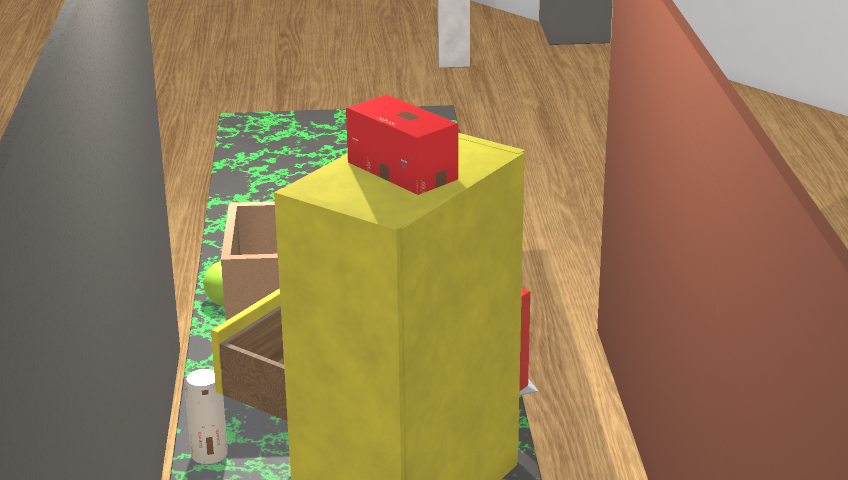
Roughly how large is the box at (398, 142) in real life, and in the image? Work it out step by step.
Actual span: about 15.4 cm
Edge pixels: (346, 121), (457, 167)
Span in the image = sqrt((457 - 346)^2 + (167 - 121)^2) = 120 px
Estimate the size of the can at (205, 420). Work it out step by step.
Actual span: about 14.2 cm
Edge pixels: (201, 369), (210, 464)
Span in the image = sqrt((210 - 201)^2 + (464 - 369)^2) = 95 px
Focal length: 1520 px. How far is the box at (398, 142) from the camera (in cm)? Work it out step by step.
Distance = focal length * actual span / span in the image = 1520 * 15.4 / 120 = 195.1 cm
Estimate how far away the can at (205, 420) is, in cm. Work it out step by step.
Distance = focal length * actual span / span in the image = 1520 * 14.2 / 95 = 227.2 cm
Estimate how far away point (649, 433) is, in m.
3.143
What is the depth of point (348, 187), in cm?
186.6
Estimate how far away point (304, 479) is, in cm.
202.9
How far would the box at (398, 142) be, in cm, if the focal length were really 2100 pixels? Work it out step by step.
Distance = focal length * actual span / span in the image = 2100 * 15.4 / 120 = 269.5 cm
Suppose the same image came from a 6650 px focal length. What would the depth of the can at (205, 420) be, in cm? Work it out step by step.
Distance = focal length * actual span / span in the image = 6650 * 14.2 / 95 = 994.0 cm
